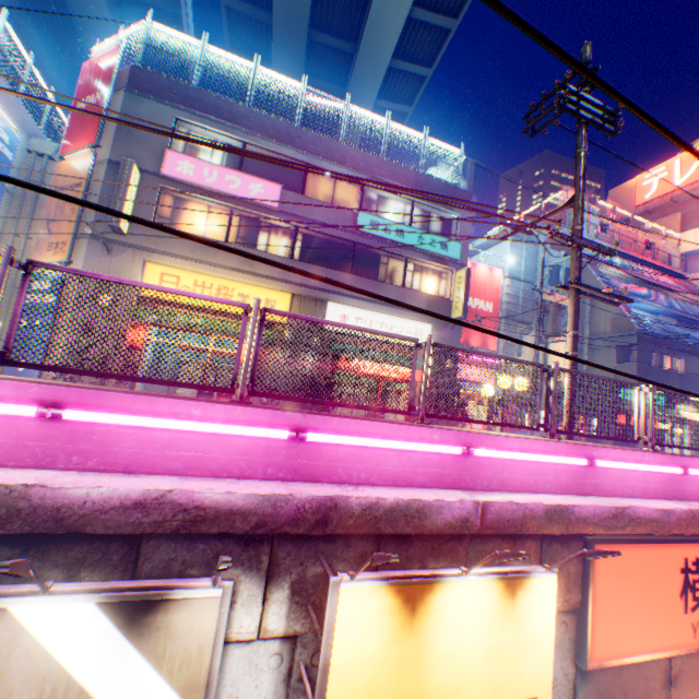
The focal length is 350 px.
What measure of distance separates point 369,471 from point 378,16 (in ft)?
85.8

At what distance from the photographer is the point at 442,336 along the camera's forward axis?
17359 mm

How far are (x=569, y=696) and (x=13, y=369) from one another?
17.8 meters

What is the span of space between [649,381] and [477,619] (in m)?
2.97

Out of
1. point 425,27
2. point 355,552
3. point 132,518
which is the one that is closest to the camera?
point 132,518

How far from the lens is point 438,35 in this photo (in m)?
22.5

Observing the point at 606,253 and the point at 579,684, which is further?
the point at 606,253

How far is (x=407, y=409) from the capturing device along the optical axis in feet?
16.9

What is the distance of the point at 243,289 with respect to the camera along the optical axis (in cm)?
1443

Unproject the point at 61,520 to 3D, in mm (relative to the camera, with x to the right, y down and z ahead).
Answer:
(-2369, 1407, 2877)

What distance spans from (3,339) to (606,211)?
58229 millimetres

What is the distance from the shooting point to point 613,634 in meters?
4.87

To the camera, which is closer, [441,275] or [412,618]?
[412,618]

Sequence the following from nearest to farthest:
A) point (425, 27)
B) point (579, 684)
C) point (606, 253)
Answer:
1. point (579, 684)
2. point (606, 253)
3. point (425, 27)

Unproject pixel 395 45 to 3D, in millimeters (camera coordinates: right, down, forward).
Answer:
(2880, -18875, 21688)

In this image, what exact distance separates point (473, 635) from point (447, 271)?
16.8m

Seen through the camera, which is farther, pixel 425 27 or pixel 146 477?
pixel 425 27

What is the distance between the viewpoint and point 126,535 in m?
3.15

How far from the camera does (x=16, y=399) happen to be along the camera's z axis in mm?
3258

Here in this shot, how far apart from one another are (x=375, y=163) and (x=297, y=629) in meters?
17.9

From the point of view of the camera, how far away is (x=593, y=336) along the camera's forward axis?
22859mm

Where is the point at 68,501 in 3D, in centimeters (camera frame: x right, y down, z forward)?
(-233, 126, 290)

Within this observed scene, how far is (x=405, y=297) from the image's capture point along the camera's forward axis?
16828 millimetres
